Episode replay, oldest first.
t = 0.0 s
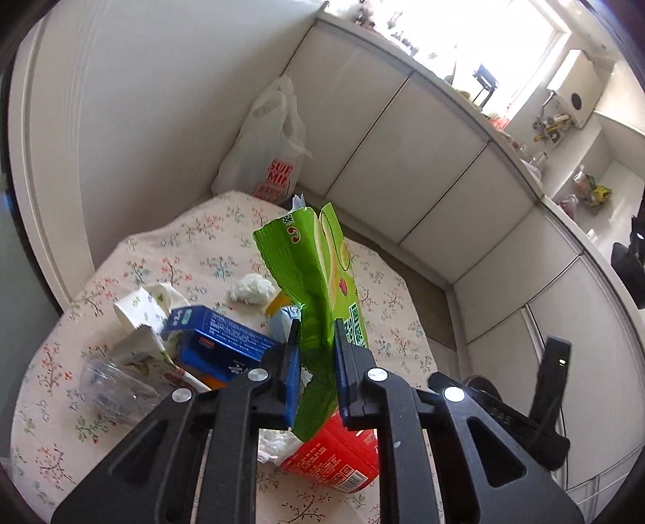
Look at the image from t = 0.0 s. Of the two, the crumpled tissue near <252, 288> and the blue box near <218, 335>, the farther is the crumpled tissue.
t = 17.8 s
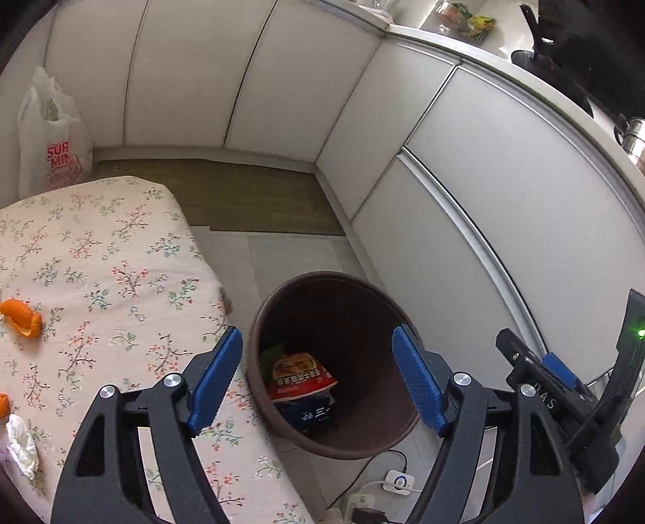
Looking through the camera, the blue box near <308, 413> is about 15.8 inches away.
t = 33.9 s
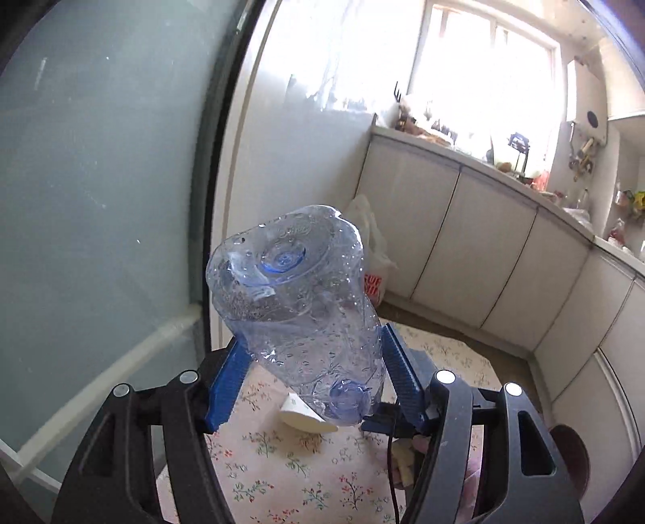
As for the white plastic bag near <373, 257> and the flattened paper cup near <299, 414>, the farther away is the white plastic bag.
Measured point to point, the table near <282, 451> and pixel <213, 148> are 14.9 inches apart.
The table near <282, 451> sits 11.0 inches from the camera.
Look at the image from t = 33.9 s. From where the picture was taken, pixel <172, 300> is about 8.4 inches away.
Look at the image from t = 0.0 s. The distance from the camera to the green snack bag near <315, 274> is 3.9 inches.
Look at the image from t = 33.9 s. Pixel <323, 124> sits 22.4 inches from the camera.
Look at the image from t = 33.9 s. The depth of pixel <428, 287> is 41.9 inches.
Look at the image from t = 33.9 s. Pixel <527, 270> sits 32.5 inches from the camera.
